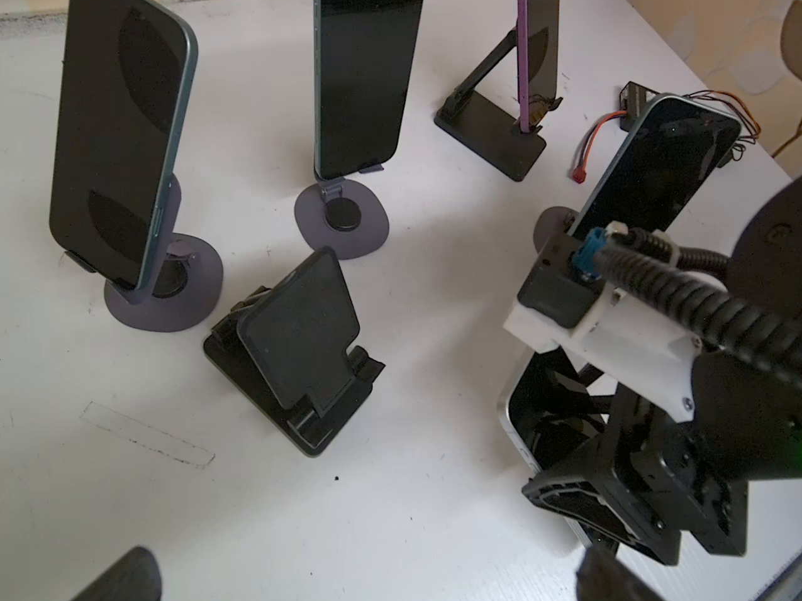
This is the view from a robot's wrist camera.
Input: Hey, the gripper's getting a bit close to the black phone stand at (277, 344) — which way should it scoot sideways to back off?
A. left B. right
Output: B
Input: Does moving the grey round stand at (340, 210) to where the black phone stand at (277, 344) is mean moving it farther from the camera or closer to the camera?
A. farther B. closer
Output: B
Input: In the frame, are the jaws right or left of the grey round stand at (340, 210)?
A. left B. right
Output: B
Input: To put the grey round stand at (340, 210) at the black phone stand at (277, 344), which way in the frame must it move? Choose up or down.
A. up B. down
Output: B
